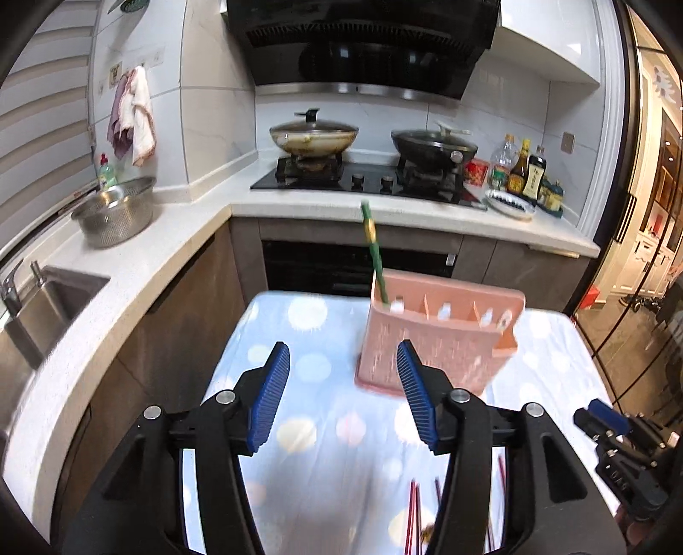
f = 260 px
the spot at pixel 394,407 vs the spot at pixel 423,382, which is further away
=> The spot at pixel 394,407.
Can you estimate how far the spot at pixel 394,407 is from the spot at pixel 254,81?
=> About 123.2 centimetres.
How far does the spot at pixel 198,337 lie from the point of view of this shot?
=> About 57.9 centimetres.
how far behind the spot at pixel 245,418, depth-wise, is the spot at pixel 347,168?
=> About 90.0 centimetres.
